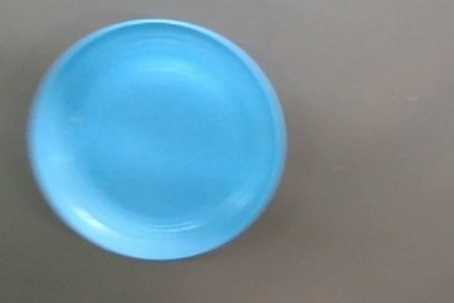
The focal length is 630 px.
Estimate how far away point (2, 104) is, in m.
0.503
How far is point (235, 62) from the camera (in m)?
0.504
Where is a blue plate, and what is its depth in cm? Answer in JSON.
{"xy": [158, 123], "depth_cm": 52.0}
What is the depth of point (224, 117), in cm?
52.5
